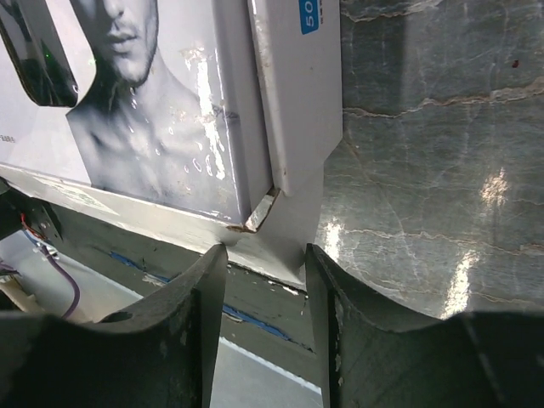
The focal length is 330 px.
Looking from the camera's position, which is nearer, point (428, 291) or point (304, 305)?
point (428, 291)

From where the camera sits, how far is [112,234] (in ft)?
1.186

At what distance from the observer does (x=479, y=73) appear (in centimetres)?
12.2

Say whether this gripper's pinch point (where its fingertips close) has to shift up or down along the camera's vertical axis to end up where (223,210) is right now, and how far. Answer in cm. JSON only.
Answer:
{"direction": "up", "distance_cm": 1.9}

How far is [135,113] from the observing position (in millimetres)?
113

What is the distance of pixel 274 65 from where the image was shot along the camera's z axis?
9.5cm

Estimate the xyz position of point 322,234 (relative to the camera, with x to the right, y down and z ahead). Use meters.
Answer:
(0.032, 0.018, 0.205)

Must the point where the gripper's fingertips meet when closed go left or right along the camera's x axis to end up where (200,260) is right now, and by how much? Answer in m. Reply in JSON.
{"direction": "left", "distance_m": 0.024}

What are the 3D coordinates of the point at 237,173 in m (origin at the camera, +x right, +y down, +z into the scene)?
(-0.010, -0.009, 0.101)

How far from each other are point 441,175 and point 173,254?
24.4 centimetres

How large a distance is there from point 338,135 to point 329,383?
0.347 ft

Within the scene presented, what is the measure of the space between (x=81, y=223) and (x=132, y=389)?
39.2 cm

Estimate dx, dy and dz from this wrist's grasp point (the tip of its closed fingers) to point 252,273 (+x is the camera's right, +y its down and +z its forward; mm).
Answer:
(-13, 34, 117)

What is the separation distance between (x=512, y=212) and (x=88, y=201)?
0.202 m

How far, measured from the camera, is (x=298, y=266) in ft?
0.483

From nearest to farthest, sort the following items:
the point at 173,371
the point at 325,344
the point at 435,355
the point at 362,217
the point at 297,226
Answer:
1. the point at 435,355
2. the point at 173,371
3. the point at 325,344
4. the point at 297,226
5. the point at 362,217

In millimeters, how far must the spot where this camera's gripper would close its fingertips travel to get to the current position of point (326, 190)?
57

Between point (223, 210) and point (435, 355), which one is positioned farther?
point (223, 210)

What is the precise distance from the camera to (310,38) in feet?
0.370

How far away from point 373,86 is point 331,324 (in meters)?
0.105

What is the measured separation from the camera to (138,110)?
4.37 inches

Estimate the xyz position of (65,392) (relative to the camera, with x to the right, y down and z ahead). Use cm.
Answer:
(-2.3, 2.1, 3.6)

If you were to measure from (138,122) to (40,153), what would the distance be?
0.085 meters

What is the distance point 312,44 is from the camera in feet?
0.374

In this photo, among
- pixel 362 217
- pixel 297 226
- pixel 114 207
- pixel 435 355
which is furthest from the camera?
pixel 362 217

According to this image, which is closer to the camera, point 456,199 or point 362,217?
point 456,199

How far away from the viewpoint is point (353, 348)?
2.51 inches
